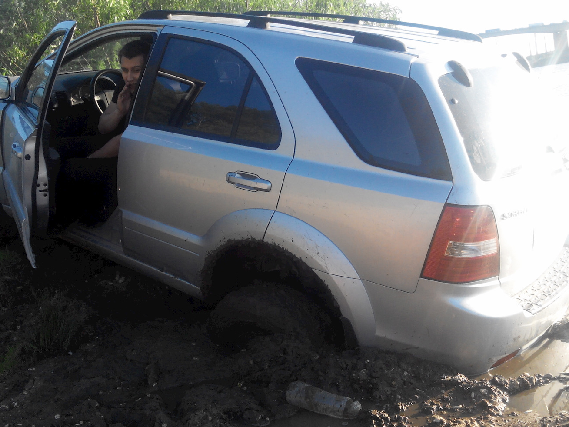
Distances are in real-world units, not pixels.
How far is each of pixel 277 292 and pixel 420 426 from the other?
3.06ft

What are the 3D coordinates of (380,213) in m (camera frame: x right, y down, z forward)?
(0.42, 0.00, 2.60)

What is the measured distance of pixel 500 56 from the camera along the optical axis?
3201mm

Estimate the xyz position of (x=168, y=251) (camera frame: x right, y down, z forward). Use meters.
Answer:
(-0.71, 0.23, 3.46)

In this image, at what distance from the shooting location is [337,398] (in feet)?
9.01

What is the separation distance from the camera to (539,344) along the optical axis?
346cm

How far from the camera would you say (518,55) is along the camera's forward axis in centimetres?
348

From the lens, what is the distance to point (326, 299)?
2845 mm

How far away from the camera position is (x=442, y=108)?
2567 millimetres

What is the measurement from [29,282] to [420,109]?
3137 millimetres

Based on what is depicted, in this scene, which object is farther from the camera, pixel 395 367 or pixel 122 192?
pixel 122 192

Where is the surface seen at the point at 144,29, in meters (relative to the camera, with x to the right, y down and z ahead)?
(-0.91, -1.19, 3.67)

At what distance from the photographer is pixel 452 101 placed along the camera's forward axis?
2.62 meters

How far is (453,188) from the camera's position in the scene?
250 cm

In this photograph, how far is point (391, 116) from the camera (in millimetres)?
2659

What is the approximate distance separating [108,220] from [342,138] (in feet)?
6.59

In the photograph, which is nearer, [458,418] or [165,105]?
[458,418]

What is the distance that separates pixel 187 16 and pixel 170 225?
1435 millimetres

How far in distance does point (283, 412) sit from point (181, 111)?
1.79 meters

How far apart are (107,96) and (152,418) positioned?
3.02 meters

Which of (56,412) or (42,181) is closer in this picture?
(56,412)
